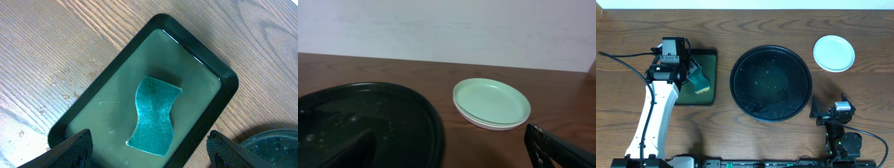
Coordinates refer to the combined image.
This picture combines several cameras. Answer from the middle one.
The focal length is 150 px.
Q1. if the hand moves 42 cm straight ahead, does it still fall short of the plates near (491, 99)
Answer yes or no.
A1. No.

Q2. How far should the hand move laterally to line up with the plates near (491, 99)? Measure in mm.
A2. 119 mm right.

